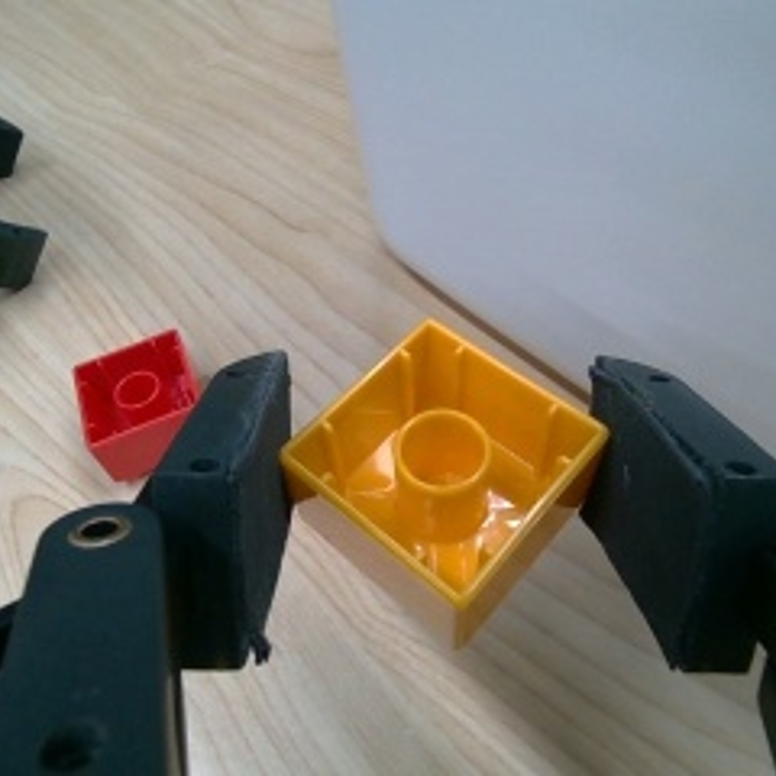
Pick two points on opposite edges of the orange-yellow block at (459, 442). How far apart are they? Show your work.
True span ≈ 3.5 cm
Endpoints: (359, 564), (515, 375)
Apparent span = √((515 − 359)² + (564 − 375)²) = 245 px
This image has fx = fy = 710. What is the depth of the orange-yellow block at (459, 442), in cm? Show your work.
Distance from the camera = focal length × true span ÷ apparent span = 710 × 3.5 ÷ 245 = 10.1 cm
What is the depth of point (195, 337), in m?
0.23
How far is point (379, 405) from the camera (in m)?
0.11
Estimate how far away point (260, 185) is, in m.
0.28
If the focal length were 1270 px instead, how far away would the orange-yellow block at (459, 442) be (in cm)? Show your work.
Distance from the camera = focal length × true span ÷ apparent span = 1270 × 3.5 ÷ 245 = 18.1 cm
